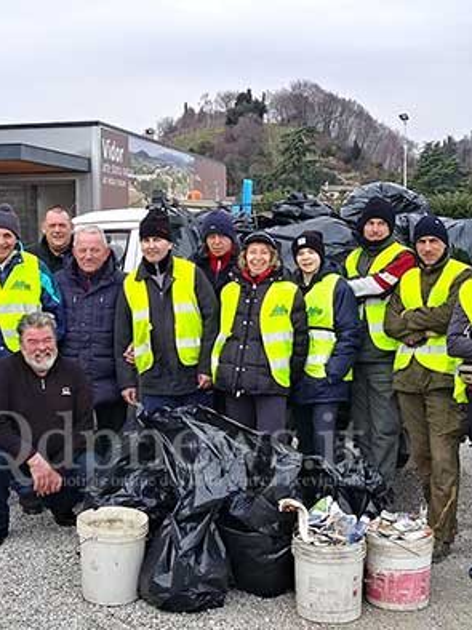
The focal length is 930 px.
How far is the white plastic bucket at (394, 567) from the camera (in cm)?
414.8
